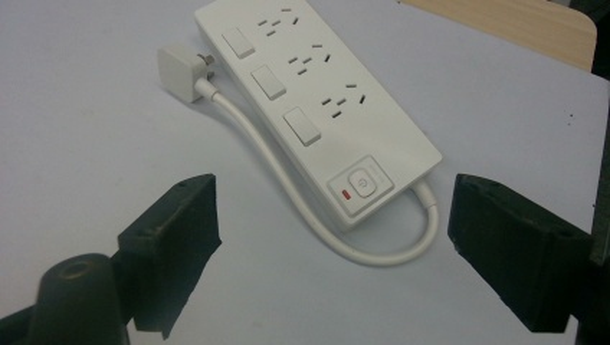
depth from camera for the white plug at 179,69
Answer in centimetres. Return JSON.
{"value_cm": 23.0}
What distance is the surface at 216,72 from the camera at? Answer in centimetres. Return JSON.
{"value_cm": 26.4}
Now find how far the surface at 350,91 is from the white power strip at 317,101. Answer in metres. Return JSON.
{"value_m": 0.026}
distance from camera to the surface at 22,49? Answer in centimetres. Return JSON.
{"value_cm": 26.9}
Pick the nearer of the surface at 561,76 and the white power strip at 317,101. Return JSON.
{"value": "white power strip at 317,101"}
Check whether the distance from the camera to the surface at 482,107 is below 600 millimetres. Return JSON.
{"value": true}
